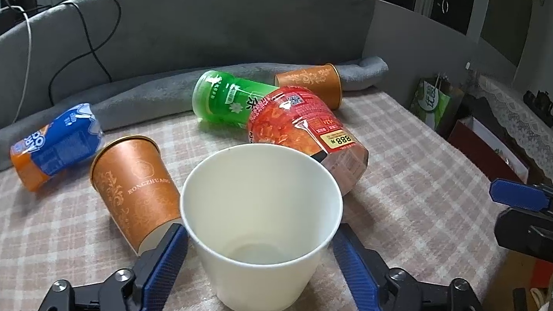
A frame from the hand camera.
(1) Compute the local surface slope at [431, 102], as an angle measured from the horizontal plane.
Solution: About 89 degrees.
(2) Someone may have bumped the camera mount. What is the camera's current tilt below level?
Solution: About 41 degrees.
